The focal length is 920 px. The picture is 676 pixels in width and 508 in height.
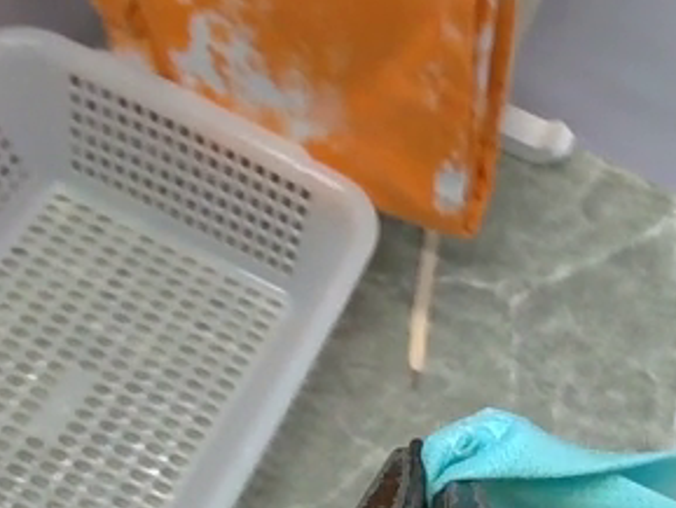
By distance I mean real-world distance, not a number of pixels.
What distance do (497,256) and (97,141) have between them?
0.28m

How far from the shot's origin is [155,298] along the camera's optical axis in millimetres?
623

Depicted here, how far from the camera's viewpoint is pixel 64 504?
551 millimetres

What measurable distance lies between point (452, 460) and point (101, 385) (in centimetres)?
48.7

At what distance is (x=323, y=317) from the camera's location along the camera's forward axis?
0.52 meters

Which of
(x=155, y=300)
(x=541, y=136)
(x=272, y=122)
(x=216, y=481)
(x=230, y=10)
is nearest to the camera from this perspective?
(x=216, y=481)

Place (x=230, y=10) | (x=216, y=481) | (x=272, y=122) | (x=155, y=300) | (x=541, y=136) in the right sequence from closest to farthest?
(x=216, y=481), (x=230, y=10), (x=272, y=122), (x=155, y=300), (x=541, y=136)

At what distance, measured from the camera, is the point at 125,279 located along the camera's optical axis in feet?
2.06

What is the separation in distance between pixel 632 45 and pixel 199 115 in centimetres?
30.2

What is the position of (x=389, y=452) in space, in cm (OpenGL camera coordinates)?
(3.3, -12.9, -58.9)

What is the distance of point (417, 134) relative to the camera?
1.650ft

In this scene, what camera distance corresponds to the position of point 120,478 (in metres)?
0.56

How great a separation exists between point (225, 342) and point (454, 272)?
17.1 centimetres

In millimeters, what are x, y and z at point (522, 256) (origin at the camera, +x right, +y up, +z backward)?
(137, -1, -674)

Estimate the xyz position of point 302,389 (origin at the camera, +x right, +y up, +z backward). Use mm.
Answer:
(-22, -89, -606)

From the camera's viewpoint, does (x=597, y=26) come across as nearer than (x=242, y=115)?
No

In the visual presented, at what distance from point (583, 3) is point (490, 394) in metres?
0.28

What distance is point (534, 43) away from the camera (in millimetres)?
680

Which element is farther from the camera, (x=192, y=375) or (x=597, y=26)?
(x=597, y=26)

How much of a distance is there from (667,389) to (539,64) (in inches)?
10.26

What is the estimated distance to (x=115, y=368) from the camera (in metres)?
0.60

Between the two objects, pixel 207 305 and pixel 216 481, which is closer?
pixel 216 481

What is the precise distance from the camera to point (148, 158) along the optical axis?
615 millimetres
